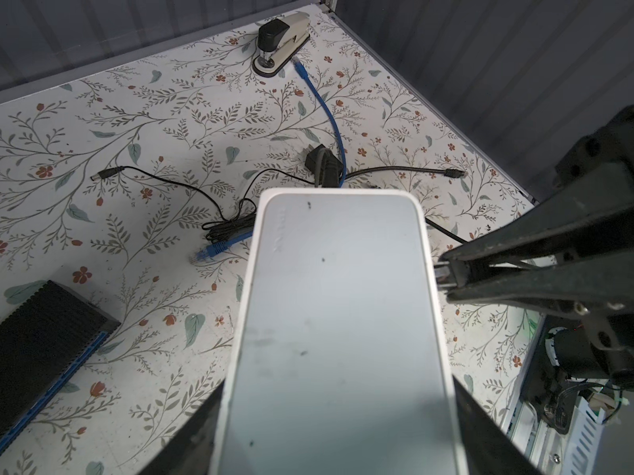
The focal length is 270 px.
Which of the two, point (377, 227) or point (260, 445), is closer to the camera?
point (260, 445)

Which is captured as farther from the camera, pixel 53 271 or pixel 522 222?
pixel 53 271

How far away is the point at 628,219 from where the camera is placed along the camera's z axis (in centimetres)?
9.9

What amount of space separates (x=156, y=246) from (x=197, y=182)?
0.307 ft

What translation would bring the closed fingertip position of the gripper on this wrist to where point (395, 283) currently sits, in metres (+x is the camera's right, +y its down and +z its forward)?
(0.022, -0.036, 0.001)

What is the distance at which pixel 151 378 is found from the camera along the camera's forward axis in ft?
0.910

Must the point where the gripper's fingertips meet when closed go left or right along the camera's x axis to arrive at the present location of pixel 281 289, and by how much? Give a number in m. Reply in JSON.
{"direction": "left", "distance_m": 0.018}

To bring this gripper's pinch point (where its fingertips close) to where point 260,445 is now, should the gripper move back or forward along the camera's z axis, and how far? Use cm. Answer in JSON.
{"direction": "back", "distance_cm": 2.0}

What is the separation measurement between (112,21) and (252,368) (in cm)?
54.5

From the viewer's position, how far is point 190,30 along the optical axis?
498 mm

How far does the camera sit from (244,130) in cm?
41.8

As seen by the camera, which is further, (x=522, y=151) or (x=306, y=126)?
(x=522, y=151)

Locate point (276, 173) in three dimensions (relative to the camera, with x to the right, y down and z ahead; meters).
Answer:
(-0.059, -0.088, 0.400)

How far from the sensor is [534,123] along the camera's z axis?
486 mm

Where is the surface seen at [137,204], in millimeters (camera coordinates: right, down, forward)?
(-217, -38, 342)

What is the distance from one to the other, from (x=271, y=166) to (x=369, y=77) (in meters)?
0.297

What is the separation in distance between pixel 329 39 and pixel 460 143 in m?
0.335

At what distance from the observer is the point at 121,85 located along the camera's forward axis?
15.87 inches

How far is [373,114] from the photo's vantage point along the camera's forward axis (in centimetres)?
49.5

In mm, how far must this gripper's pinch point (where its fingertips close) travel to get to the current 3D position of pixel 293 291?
36

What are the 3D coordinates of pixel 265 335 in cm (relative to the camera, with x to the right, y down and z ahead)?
(-1.6, 3.0, 8.8)

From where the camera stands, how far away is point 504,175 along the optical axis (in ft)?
1.768

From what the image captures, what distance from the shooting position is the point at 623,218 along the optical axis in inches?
3.96

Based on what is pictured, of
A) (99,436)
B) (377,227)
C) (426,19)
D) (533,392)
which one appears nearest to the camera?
(377,227)

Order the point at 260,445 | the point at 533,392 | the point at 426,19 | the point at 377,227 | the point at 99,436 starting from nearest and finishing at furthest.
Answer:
the point at 260,445 < the point at 377,227 < the point at 99,436 < the point at 533,392 < the point at 426,19

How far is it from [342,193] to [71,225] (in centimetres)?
34.8

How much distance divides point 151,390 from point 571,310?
1.123 ft
